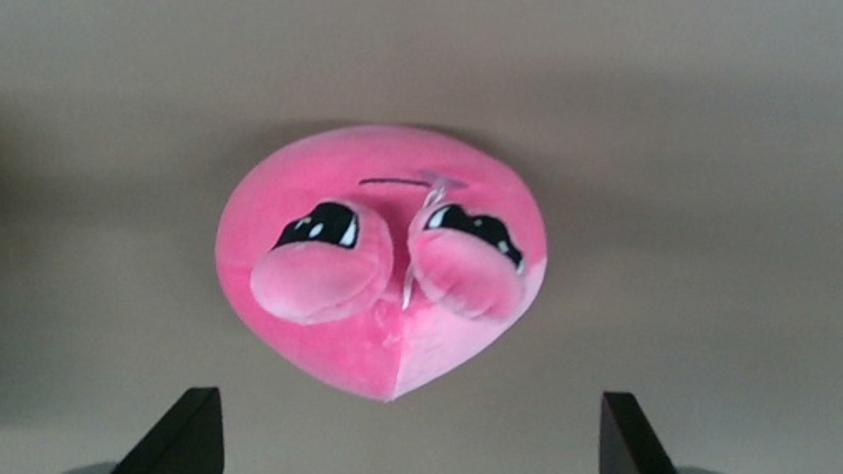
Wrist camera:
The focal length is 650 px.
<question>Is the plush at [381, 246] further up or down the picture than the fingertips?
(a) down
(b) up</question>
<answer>(b)</answer>
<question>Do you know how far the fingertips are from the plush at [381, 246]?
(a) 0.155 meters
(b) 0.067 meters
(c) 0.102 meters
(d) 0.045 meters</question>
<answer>(c)</answer>
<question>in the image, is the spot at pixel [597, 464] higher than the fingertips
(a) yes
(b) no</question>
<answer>(b)</answer>
